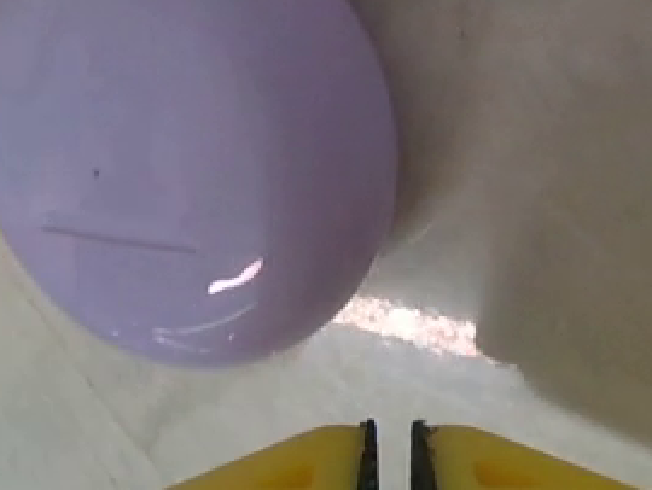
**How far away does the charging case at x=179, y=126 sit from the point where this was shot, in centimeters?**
8.4 centimeters

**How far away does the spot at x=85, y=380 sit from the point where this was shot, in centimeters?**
14.3 centimeters

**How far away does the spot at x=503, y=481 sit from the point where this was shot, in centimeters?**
8.0 centimeters

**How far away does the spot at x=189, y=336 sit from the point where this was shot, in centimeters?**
9.4 centimeters

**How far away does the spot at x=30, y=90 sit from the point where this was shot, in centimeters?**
9.3 centimeters

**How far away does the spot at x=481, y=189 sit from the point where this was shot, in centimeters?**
9.5 centimeters

